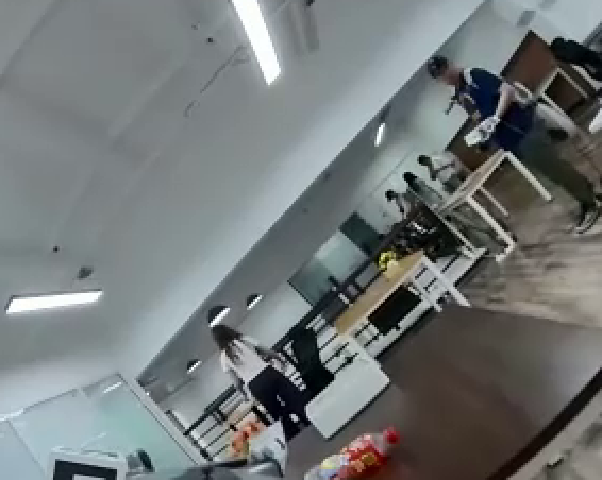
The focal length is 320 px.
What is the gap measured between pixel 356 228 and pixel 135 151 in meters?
4.271

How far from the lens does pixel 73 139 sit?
270.5 centimetres

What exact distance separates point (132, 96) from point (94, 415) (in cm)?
386.6

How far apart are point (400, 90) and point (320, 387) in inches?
156.49

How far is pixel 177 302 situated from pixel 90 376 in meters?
1.708

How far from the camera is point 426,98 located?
6.692 m

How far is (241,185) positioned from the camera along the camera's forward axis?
14.736ft

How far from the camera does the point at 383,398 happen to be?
861mm

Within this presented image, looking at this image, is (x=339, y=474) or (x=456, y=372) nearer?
(x=339, y=474)

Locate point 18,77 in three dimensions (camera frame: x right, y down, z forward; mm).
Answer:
(-2095, -1465, 1893)

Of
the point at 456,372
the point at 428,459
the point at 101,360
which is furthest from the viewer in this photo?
the point at 101,360

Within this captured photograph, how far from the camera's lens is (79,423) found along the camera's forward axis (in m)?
2.777

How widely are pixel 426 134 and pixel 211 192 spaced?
4.497 metres

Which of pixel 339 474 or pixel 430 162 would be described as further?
pixel 430 162

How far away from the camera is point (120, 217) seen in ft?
12.849

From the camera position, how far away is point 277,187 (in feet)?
14.606

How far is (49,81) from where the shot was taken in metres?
2.168

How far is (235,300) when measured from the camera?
6.538 metres

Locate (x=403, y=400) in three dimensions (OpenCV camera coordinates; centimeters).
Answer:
(27.5, 38.7, 76.2)

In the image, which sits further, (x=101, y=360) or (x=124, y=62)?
(x=101, y=360)

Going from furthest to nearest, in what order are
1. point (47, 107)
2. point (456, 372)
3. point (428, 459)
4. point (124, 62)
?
point (124, 62), point (47, 107), point (456, 372), point (428, 459)

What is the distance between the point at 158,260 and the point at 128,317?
1.068 meters

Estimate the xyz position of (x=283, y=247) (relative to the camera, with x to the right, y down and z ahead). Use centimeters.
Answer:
(-34.2, 14.8, 678.6)
